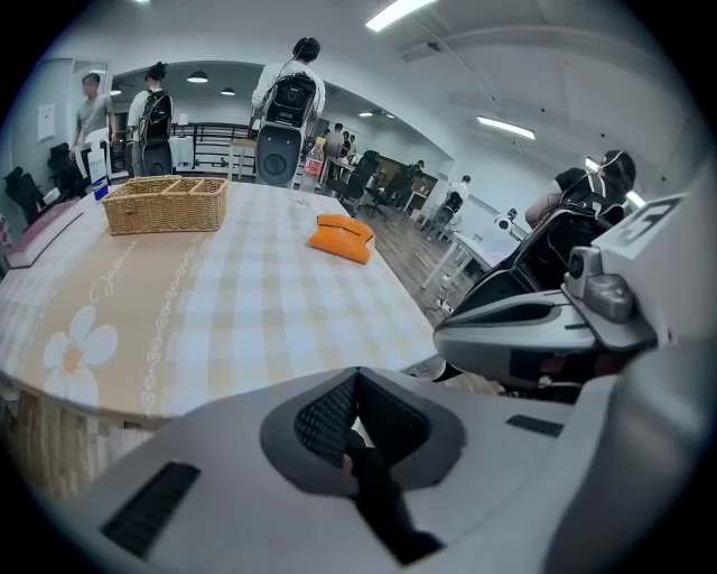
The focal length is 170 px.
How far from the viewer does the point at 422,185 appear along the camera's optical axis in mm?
4420

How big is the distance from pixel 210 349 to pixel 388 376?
0.212 m

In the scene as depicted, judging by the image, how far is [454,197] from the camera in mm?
3025

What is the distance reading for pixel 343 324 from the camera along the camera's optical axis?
271 millimetres

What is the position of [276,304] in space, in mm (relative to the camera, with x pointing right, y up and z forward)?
(-129, -28, 250)

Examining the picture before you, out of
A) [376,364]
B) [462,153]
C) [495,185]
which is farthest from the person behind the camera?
[462,153]

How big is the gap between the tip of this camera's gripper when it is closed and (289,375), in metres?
0.130

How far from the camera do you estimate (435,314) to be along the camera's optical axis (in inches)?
67.45

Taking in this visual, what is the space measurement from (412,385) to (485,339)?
1.96 inches

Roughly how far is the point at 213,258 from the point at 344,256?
285 mm

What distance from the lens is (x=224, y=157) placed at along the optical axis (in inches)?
90.96

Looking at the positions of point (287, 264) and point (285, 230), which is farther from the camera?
point (285, 230)

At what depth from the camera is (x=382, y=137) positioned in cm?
412.7

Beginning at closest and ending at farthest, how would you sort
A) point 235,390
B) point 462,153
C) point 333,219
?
point 235,390 < point 333,219 < point 462,153

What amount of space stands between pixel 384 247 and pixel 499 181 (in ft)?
11.357

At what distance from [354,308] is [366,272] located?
0.128 metres

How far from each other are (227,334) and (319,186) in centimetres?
394.3

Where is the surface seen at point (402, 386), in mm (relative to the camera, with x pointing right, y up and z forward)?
(24, -53, 81)

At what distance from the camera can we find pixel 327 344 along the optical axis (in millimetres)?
234

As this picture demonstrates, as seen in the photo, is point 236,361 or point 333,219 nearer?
point 236,361

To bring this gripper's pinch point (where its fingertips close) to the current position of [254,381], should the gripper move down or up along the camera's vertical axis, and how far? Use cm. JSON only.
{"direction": "down", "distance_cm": 5.6}

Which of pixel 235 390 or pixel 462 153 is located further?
pixel 462 153

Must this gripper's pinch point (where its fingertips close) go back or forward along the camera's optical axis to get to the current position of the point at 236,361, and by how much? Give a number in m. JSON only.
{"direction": "forward", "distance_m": 0.058}

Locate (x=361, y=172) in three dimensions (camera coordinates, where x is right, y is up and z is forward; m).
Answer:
(0.048, 1.871, 2.466)

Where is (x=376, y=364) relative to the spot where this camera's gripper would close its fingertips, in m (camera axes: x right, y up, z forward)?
(0.020, -0.064, 0.128)

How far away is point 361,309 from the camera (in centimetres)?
31.0

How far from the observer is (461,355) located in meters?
0.095
